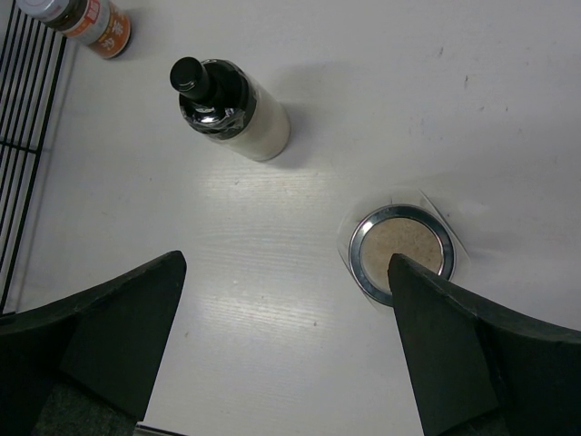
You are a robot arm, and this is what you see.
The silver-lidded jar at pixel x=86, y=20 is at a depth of fourteen inches.
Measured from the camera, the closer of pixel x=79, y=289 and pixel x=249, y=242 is pixel x=249, y=242.
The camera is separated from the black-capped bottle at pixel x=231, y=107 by ten inches.
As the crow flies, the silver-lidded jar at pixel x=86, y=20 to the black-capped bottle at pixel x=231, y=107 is nine inches.
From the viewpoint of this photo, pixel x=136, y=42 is seventeen inches away.
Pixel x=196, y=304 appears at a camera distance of fifteen inches.
